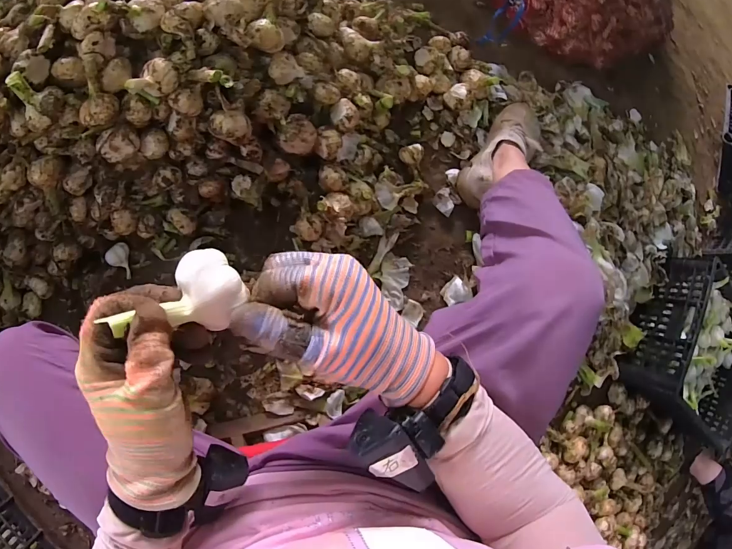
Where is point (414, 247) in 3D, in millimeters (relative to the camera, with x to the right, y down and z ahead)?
(80, -45, 633)

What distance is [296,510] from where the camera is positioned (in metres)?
0.251

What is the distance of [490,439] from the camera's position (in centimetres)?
24.9

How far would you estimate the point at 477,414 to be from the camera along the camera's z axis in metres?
0.242

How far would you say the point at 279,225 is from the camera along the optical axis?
58.1cm

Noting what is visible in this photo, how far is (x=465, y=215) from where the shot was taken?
66.0 centimetres

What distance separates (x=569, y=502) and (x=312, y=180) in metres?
0.517

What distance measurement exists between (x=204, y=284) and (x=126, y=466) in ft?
0.395

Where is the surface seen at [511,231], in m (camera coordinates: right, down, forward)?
(0.161, -0.050, 0.404)

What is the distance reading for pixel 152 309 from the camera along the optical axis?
183 mm

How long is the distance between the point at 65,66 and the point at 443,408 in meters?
0.528

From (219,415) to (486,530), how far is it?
18.15 inches

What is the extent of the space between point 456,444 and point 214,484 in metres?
0.168

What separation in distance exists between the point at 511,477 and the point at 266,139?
1.674ft

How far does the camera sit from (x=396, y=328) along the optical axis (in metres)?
0.233

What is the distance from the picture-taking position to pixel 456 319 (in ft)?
1.160

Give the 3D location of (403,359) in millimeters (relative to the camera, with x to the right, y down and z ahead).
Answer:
(23, 51, 231)

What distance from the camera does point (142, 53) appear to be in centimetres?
38.0
